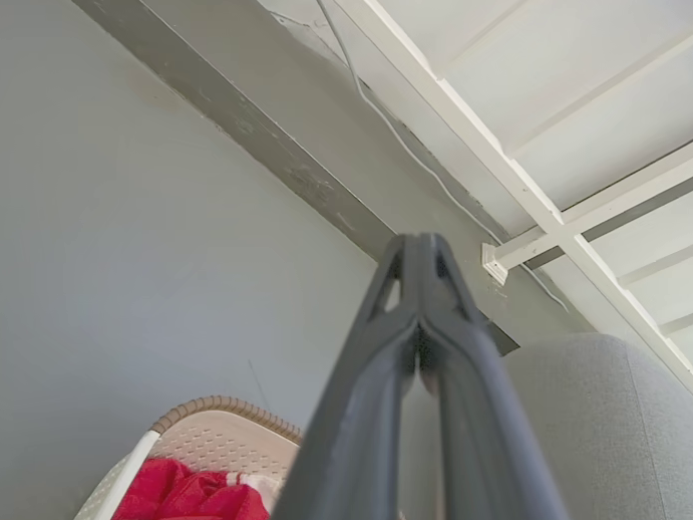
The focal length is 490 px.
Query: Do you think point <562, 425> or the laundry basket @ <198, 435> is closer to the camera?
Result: the laundry basket @ <198, 435>
